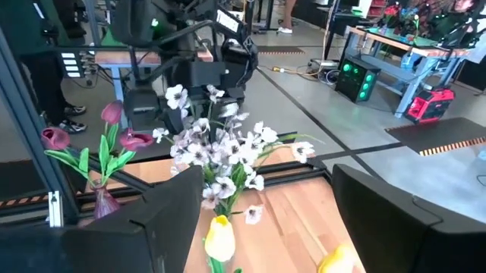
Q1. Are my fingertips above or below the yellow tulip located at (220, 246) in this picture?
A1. In the picture, the fingertips are above the yellow tulip located at (220, 246).

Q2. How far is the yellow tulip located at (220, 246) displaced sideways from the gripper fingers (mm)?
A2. It's 34 mm left.

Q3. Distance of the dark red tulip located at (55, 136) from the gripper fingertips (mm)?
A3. My estimate: 400 mm.

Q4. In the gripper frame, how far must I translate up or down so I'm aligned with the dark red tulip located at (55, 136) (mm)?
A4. Shift 80 mm down.

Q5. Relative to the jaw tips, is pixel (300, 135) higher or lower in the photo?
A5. Pixel (300, 135) is higher in the photo.

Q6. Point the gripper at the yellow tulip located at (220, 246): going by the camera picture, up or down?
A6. That's a move down.

